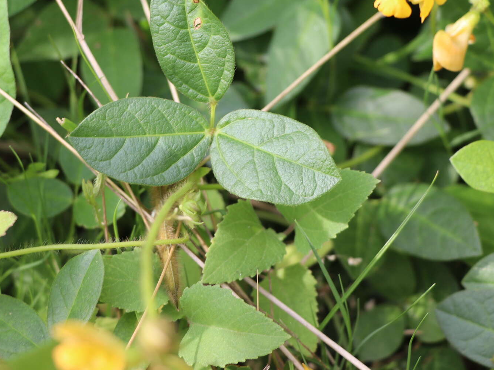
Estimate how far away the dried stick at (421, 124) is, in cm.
58.1
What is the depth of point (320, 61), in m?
0.572
